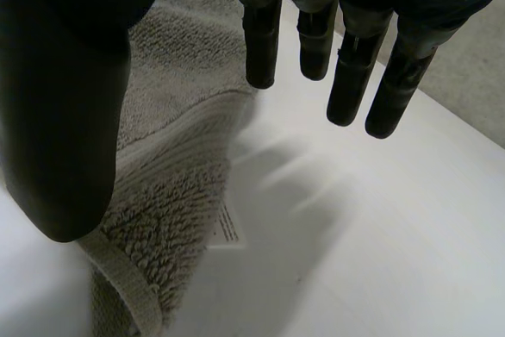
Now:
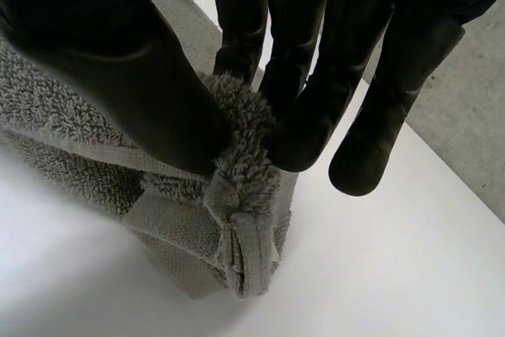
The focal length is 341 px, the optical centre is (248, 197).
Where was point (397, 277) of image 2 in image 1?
[454, 208]
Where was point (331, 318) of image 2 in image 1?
[403, 239]
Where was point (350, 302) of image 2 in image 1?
[417, 226]
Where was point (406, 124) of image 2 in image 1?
[417, 90]
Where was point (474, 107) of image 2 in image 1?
[484, 58]
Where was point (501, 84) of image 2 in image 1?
out of view
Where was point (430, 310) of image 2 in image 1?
[495, 237]
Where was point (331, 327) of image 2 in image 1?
[406, 246]
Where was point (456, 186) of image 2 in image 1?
[480, 139]
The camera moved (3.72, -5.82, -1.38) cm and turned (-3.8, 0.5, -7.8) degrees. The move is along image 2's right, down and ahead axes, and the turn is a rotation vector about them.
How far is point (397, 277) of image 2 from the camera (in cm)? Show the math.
In image 1: (454, 208)
Lens distortion: small
Corrected for the turn = (454, 208) rotated by (3.8, -0.5, 7.8) degrees = (448, 213)
Shift in y = 213 - 277 = -64 px
Pixels from centre = 213 - 197 = 16 px
Depth = (focal length * move down - pixels from centre * move ahead) / shift = (341 * (-5.82) - 16 * (-1.38)) / (-64) = (-1984.62 - (-22.08)) / (-64) = -1962.54 / (-64) = 30.7 cm
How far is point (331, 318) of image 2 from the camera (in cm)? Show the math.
In image 1: (403, 239)
Lens distortion: small
Corrected for the turn = (403, 239) rotated by (3.8, -0.5, 7.8) degrees = (393, 236)
Shift in y = 236 - 318 = -82 px
Pixels from centre = 236 - 197 = 39 px
Depth = (focal length * move down - pixels from centre * move ahead) / shift = (341 * (-5.82) - 39 * (-1.38)) / (-82) = (-1984.62 - (-53.82)) / (-82) = -1930.8 / (-82) = 23.5 cm
